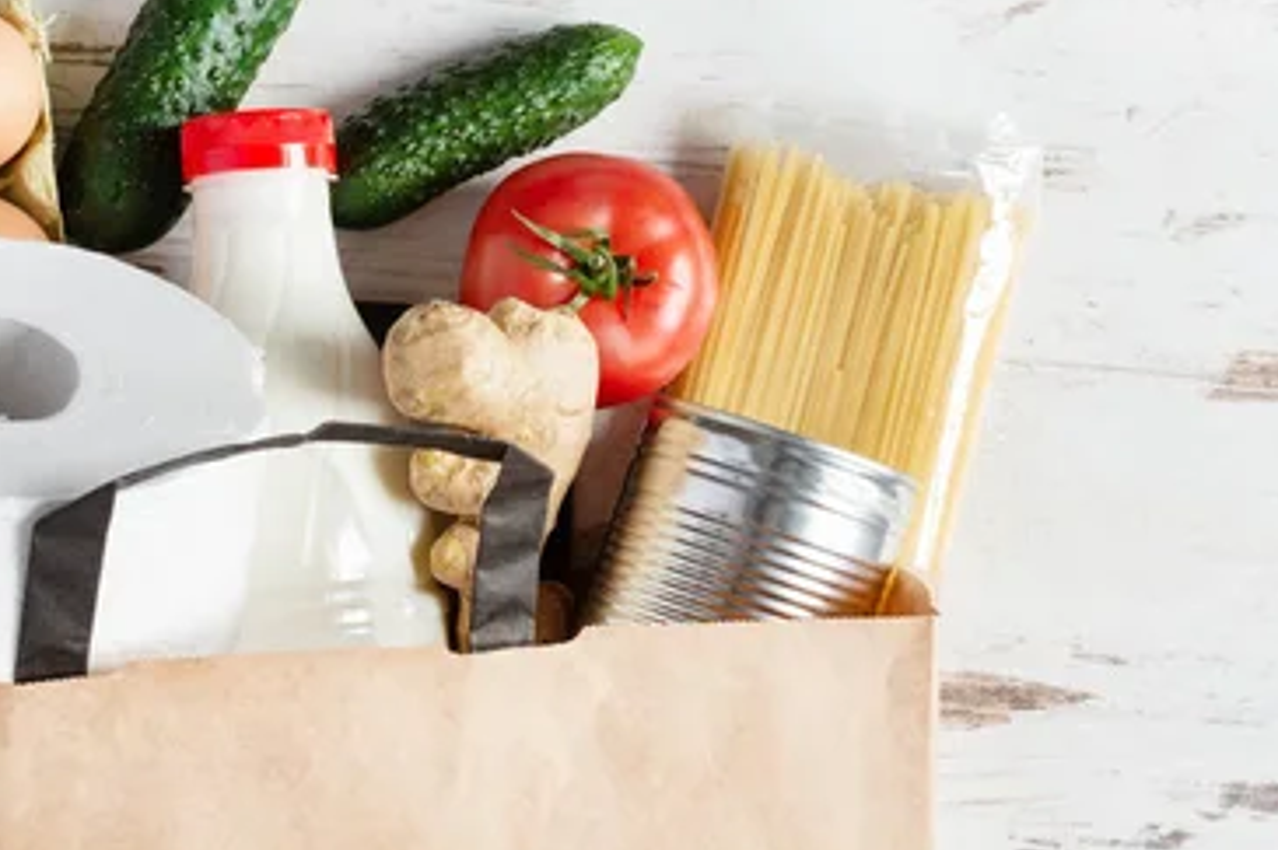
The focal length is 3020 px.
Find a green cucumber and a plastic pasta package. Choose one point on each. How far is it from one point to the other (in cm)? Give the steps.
Green cucumber: at (183, 64), depth: about 75.4 cm
Plastic pasta package: at (870, 302), depth: about 77.6 cm
Difference across the image: about 18.5 cm
Depth difference = 77.6 - 75.4 = 2.2 cm
Distance = sqrt(difference across the image^2 + depth difference^2) = sqrt(18.5^2 + 2.2^2) = 18.6 cm
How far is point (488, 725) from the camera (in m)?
0.69
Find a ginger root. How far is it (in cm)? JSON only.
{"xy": [491, 400], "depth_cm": 71.3}
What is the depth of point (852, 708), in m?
0.71
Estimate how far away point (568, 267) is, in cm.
75.8
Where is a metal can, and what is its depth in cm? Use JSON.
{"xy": [744, 526], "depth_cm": 74.7}
